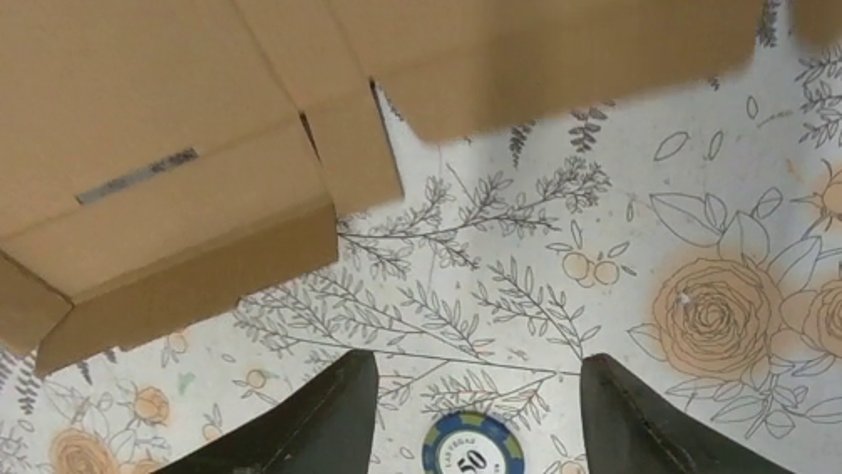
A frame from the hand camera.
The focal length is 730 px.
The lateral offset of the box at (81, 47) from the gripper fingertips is 12.7 centimeters left.
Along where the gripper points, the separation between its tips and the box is 12.3 centimeters.
